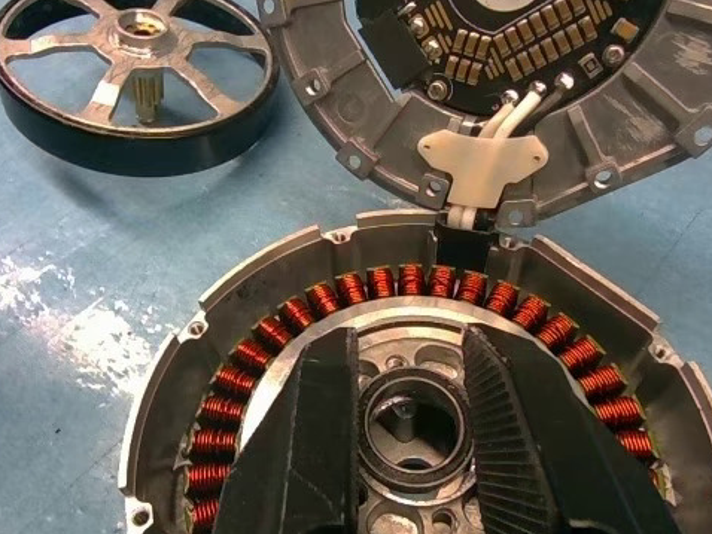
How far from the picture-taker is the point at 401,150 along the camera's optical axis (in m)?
0.126

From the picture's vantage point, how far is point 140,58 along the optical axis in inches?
7.08

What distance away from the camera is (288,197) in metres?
0.181

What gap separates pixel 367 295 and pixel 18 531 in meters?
0.093

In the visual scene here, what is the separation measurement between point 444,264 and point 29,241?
0.128 m

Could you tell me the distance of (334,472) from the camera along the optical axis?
0.066 metres

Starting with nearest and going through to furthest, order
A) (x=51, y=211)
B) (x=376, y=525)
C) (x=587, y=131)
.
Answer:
(x=376, y=525) < (x=587, y=131) < (x=51, y=211)

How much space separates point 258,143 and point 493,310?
10.9 cm

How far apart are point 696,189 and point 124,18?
181 millimetres

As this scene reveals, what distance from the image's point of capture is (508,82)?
119 millimetres

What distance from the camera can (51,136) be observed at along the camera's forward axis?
16.4cm

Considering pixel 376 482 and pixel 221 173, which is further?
pixel 221 173

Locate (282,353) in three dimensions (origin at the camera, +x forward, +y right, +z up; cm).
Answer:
(11.8, -1.5, -1.7)

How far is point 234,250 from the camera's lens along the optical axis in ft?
0.559

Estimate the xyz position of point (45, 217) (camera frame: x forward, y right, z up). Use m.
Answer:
(0.183, -0.098, 0.015)

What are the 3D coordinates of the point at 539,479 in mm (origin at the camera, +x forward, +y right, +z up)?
(65, 20, -24)

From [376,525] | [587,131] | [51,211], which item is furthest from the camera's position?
[51,211]

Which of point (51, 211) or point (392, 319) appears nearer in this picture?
point (392, 319)

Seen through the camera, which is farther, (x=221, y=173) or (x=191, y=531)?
(x=221, y=173)

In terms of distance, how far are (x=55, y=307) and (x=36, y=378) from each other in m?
0.022

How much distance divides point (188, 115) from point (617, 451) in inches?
7.29

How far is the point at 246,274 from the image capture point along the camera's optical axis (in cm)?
12.1

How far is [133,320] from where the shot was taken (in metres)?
0.158
